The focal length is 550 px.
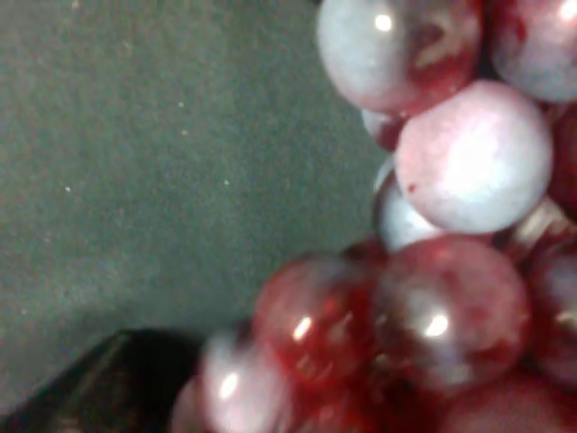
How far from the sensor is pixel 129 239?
0.124m

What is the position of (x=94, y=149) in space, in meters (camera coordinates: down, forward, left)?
(-0.015, 0.121, 0.043)

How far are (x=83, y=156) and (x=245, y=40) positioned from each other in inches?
1.71

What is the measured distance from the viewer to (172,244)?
0.125 m

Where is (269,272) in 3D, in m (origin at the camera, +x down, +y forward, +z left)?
(0.013, 0.126, 0.005)

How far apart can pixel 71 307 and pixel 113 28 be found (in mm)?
63

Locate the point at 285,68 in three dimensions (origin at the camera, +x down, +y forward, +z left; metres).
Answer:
(-0.032, 0.118, 0.001)

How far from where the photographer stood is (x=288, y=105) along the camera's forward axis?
0.119m

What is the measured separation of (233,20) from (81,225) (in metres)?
0.056

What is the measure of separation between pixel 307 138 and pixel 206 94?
0.024 meters

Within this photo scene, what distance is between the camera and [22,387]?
0.131m

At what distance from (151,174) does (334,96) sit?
0.044m

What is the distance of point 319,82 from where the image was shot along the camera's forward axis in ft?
0.388

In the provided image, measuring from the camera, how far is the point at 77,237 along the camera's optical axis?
124 mm

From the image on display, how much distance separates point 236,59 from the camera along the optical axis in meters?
0.118

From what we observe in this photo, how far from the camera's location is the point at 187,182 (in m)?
0.122

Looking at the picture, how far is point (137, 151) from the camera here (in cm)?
12.1
